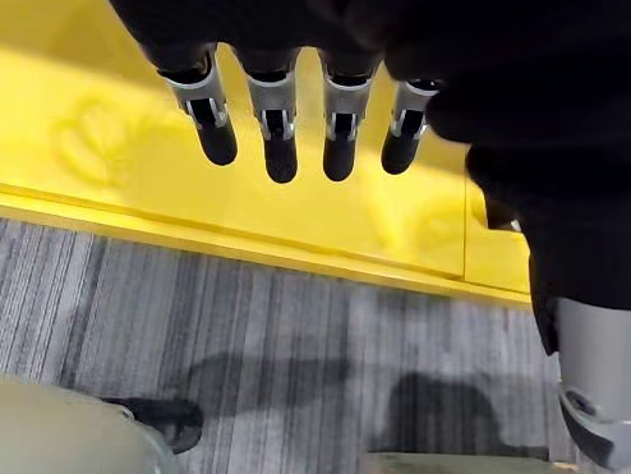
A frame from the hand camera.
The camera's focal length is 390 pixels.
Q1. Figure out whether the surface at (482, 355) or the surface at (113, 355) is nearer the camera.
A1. The surface at (113, 355), I think.

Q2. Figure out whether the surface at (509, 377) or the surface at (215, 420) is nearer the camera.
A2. The surface at (215, 420), I think.

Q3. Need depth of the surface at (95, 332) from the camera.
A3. Roughly 0.554 meters from the viewpoint.

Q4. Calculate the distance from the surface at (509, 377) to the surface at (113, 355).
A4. Roughly 0.623 meters in a straight line.

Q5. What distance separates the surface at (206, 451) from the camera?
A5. 0.545 meters from the camera.

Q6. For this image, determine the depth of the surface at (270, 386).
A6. About 0.580 meters from the camera.

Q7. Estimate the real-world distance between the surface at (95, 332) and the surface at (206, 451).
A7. Estimated: 0.219 meters.

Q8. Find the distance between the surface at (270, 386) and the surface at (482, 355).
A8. ~0.363 meters

